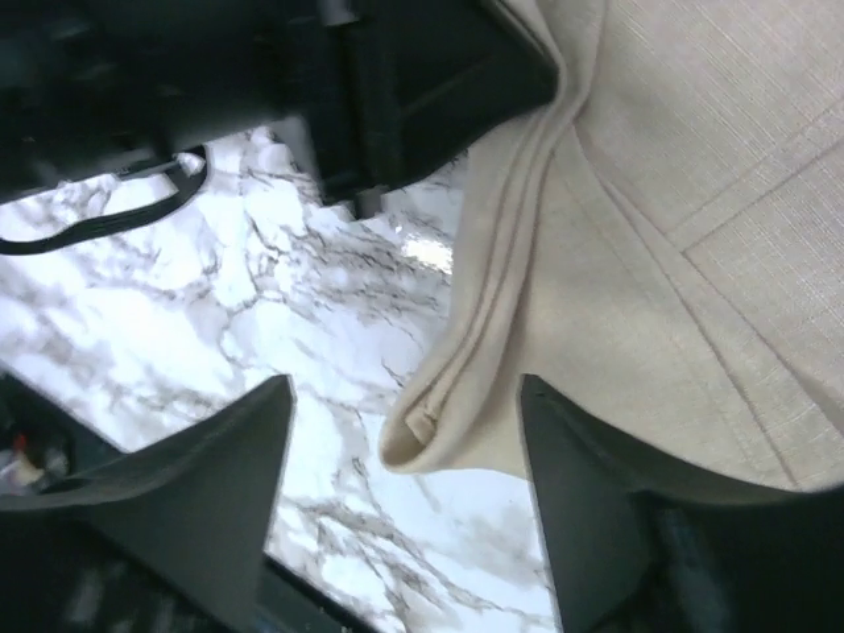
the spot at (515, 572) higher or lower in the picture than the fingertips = Lower.
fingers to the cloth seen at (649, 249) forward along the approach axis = 7 centimetres.
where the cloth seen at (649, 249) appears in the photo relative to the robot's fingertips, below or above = Above.
